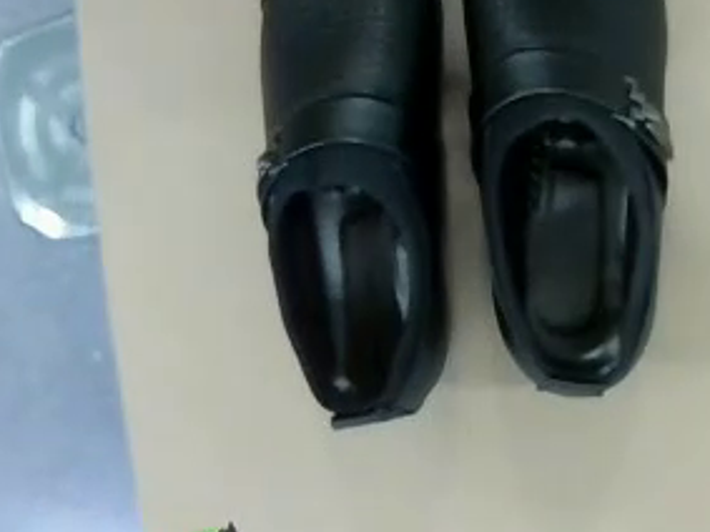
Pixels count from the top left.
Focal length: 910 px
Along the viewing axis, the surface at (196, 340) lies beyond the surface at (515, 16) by 0.142 m.
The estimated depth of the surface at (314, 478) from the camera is 0.499 m.
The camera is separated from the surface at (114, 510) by 1.656 m.
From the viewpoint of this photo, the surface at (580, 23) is 0.352 m away.
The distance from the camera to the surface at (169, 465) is 0.519 m.
